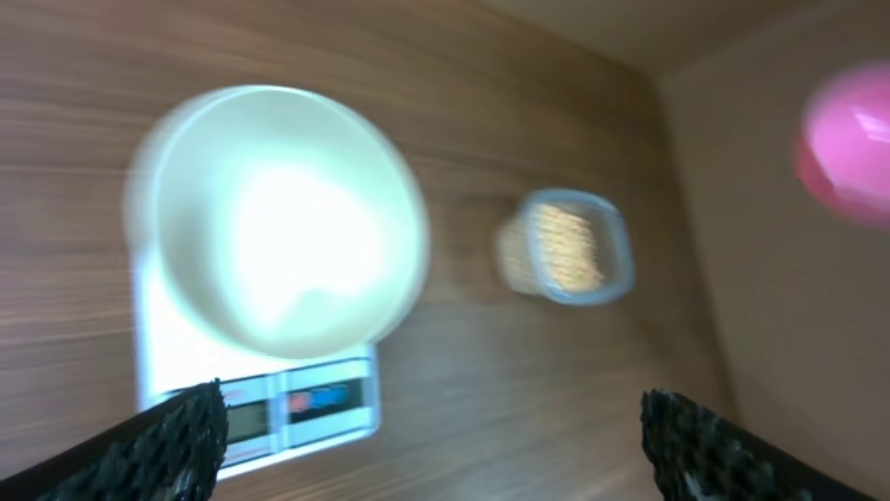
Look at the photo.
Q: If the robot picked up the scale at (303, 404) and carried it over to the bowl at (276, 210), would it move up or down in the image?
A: Up.
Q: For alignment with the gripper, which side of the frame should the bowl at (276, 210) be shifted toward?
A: Right.
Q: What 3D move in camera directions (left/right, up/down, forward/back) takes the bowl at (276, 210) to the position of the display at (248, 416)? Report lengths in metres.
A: 0.011 m to the left, then 0.139 m down, then 0.021 m back.
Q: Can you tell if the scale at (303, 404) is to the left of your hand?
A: Yes.
